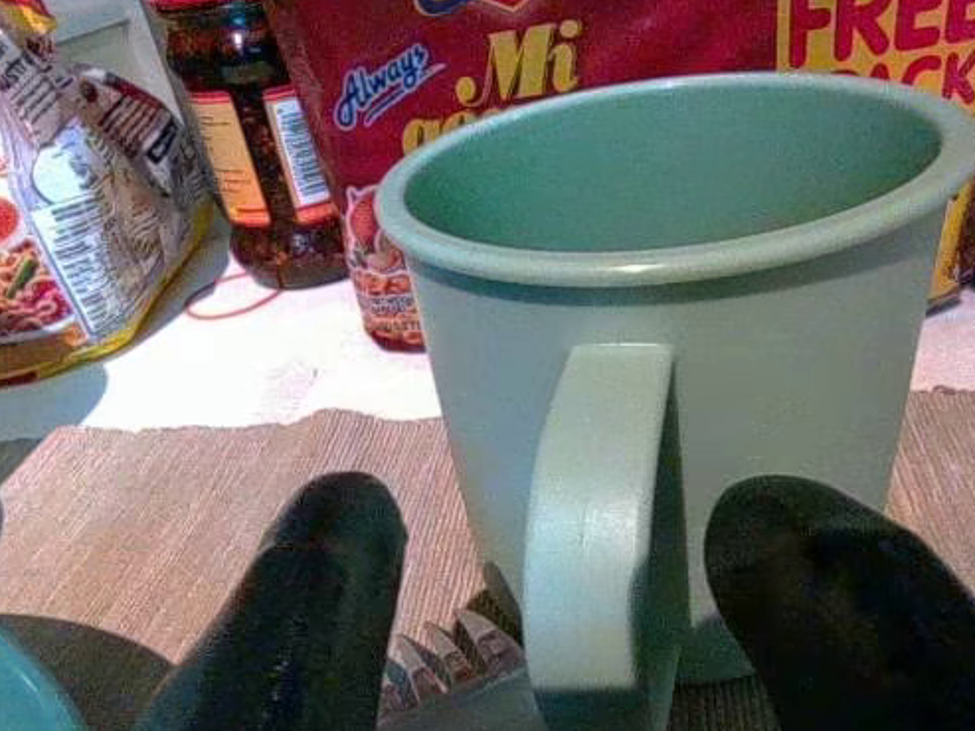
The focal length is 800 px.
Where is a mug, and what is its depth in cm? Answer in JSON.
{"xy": [671, 273], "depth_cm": 8.5}
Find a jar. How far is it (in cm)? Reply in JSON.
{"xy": [224, 56], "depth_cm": 25.3}
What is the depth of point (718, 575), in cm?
10.1
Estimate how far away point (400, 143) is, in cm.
20.5
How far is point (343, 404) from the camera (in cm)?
22.4
